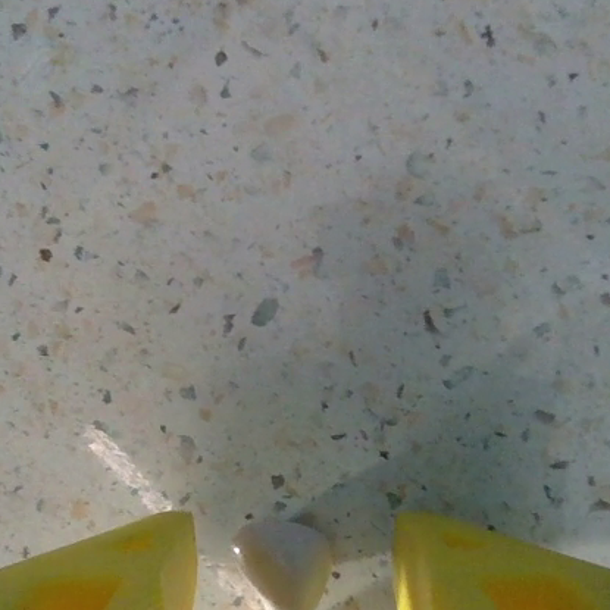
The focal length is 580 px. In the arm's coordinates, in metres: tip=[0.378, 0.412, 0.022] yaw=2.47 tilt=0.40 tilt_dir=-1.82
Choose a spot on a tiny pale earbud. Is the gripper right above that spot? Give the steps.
Tiny pale earbud: pixel (284, 557)
Going straight down, the gripper lands at: (292, 538)
Offset right in the image ≈ -0.002 m
Offset up in the image ≈ -0.003 m
Image right, in the arm's axes = (cos(yaw), sin(yaw)) = (cos(2.47), sin(2.47)) = (-0.783, 0.622)
Image up, in the arm's axes = (-sin(yaw), cos(yaw)) = (-0.622, -0.783)
Move = offset right × image right + offset up × image up = -0.002 × (-0.783, 0.622) + (-0.003) × (-0.622, -0.783) = (0.003, 0.001) m
New position = tip + move = (0.378, 0.412) + (0.003, 0.001) = (0.381, 0.413) m
Length of the move = √(0.003² + 0.001²) = 0.003 m
Lined up (within 0.02 m)? 0.003 < 0.02, so yes
